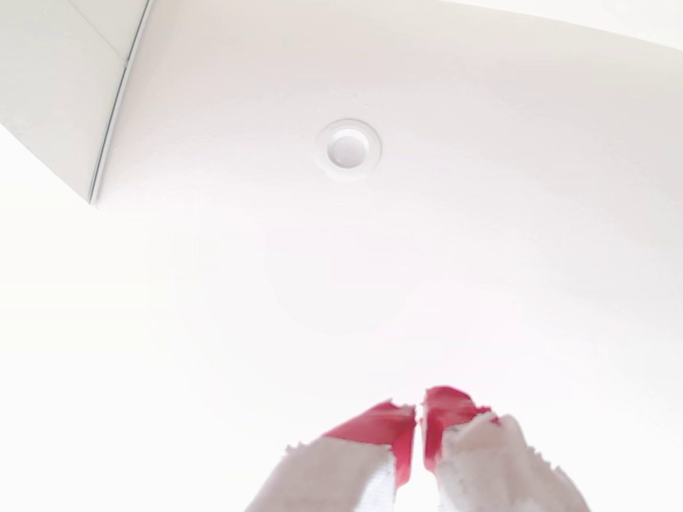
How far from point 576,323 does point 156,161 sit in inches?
26.43

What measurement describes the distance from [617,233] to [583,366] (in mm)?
210

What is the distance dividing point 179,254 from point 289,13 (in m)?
0.443

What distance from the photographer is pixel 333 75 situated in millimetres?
1098

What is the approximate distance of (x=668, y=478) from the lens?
0.910 m

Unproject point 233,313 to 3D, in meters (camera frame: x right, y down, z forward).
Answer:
(-0.152, 0.081, 1.005)

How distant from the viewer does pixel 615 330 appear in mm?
974

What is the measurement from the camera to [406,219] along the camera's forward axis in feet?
3.377

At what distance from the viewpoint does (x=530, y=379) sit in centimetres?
96.0

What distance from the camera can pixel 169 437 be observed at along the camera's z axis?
96.2 cm

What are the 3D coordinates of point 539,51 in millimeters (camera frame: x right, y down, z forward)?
(324, -341, 1106)

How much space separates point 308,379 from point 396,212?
269mm

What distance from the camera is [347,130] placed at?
1069 mm

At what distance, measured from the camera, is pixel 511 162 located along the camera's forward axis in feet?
3.445

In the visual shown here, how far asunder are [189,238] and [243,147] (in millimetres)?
161

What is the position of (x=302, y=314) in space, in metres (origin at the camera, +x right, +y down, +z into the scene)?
(-0.055, 0.082, 1.001)

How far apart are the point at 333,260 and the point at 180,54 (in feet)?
1.428

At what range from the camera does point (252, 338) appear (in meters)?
0.995
